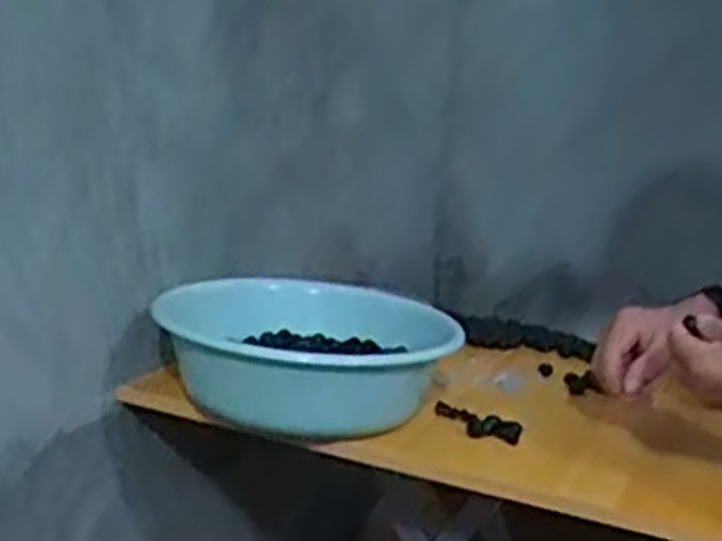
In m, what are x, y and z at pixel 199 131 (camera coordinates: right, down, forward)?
(-0.156, -0.134, 1.018)

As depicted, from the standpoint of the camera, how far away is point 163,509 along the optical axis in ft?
3.63

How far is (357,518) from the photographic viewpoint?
57.20 inches

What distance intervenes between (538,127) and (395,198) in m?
0.22

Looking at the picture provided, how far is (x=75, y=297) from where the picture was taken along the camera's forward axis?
36.16 inches

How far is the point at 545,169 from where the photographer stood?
4.964ft

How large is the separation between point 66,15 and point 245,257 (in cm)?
35.6

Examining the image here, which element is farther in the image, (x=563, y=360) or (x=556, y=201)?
(x=556, y=201)

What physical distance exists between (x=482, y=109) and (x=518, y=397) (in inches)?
22.77

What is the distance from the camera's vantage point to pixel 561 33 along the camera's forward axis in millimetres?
1226

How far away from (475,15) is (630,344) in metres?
0.59

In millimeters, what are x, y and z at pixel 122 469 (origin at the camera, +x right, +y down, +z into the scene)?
(-233, 194, 1020)

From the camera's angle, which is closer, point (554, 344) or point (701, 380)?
point (701, 380)

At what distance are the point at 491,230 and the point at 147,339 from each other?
2.838ft

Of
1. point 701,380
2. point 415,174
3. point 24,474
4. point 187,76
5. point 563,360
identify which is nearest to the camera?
point 701,380

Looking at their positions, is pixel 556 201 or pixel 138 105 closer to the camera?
pixel 138 105

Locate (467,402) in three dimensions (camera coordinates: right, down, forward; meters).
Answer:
(0.101, 0.125, 0.994)

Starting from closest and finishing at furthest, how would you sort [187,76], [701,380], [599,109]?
[701,380]
[187,76]
[599,109]

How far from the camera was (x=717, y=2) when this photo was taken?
88.8 cm

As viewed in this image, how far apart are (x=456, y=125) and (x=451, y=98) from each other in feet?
0.19

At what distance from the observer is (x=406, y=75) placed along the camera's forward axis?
4.353 feet

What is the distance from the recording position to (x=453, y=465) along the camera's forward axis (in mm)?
859

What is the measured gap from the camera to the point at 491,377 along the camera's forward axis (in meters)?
1.07
